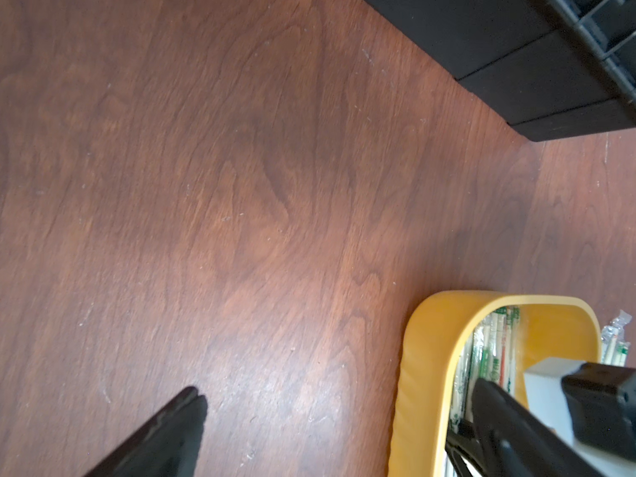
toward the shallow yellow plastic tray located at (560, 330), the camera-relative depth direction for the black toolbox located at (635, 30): farther
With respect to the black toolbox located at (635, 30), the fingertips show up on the left side of the frame.
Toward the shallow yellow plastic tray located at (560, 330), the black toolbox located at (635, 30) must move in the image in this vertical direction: down.
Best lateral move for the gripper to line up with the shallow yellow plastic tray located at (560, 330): right.
